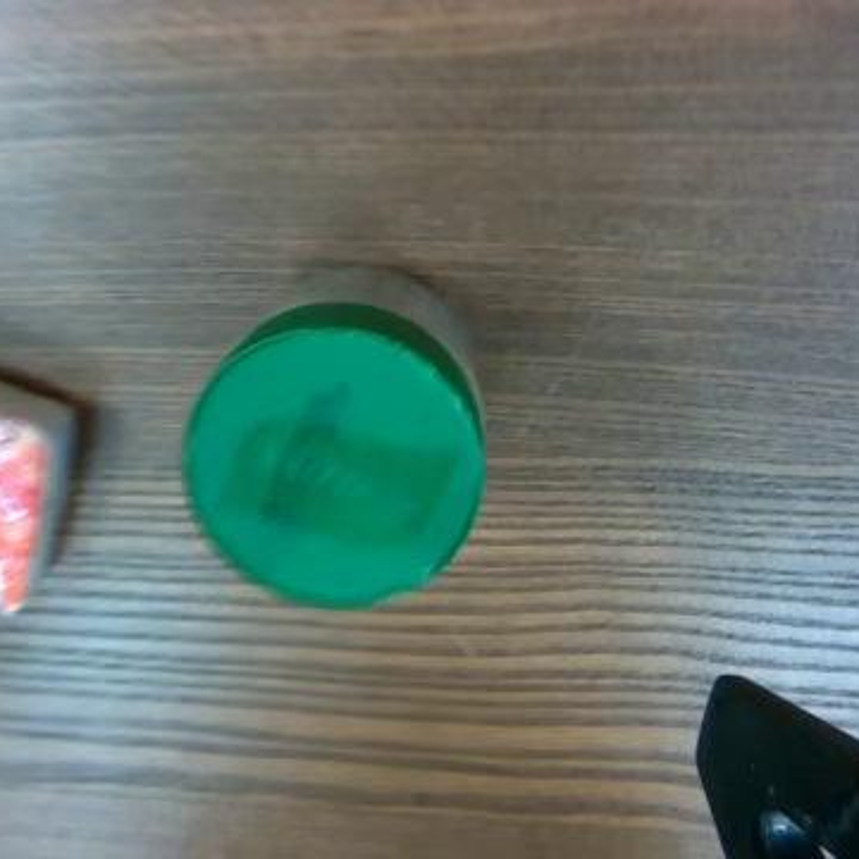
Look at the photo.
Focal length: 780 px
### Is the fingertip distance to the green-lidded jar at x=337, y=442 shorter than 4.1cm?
No

